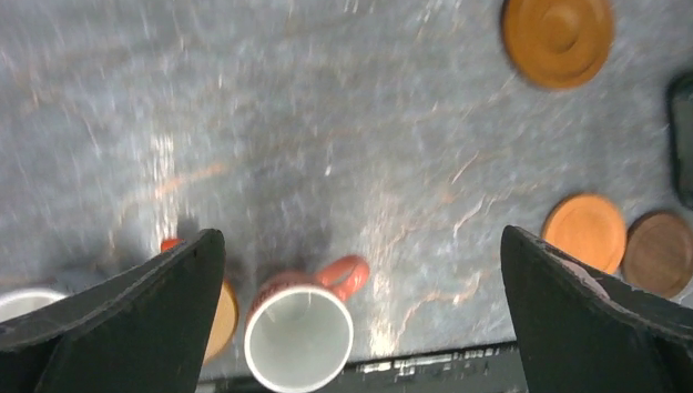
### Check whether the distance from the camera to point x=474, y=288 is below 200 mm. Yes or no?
no

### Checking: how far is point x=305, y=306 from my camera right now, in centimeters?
about 35.3 cm

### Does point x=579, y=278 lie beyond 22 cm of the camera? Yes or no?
no

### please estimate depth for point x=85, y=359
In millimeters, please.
about 78 mm

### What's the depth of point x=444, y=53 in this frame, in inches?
about 15.7 in

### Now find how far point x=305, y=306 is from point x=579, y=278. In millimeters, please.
about 274 mm

